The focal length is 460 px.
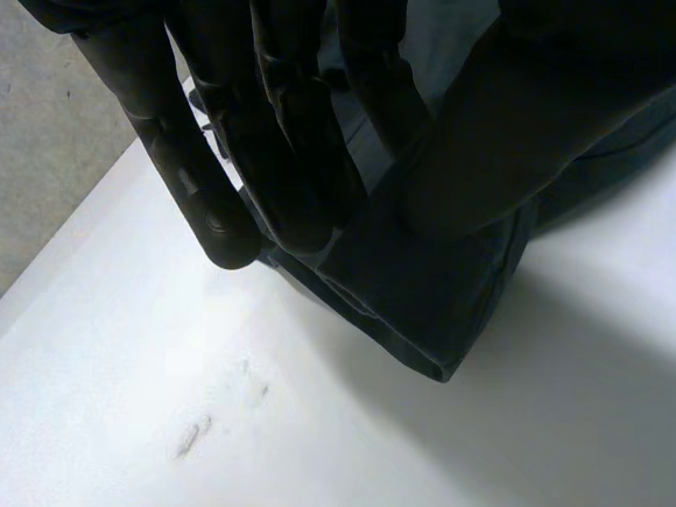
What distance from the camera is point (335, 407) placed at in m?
0.19

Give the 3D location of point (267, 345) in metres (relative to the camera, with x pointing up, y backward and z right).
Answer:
(-0.049, -0.242, -0.037)

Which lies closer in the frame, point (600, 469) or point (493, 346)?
point (600, 469)

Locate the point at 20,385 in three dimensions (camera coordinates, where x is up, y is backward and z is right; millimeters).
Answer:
(-125, -437, -300)

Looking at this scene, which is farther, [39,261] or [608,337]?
[39,261]

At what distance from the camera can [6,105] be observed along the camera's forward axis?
0.61m

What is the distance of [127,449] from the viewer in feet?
0.88

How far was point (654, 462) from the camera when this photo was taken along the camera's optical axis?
117mm

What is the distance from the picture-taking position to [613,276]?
0.15 meters

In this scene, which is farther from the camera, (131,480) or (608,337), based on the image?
(131,480)

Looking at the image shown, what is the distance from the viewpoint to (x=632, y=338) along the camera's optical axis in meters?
0.14

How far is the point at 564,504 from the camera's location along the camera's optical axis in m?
0.12

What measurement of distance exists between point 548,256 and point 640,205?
0.04m

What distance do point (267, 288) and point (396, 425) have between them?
5.10 inches

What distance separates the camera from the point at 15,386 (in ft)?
1.45

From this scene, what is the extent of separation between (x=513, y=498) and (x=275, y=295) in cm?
16.6

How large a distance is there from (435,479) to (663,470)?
6.5 centimetres

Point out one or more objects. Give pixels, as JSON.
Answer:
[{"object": "shorts", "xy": [434, 314]}]
